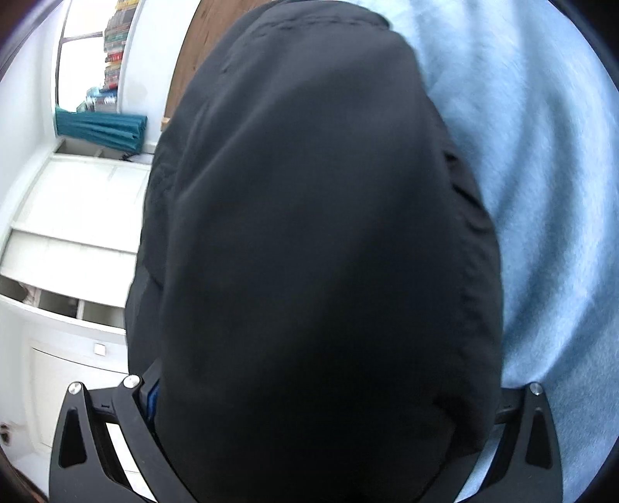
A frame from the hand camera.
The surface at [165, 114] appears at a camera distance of 1.25 meters.
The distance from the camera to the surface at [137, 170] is 1.37 meters.
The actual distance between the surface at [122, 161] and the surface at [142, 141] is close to 0.24 meters.
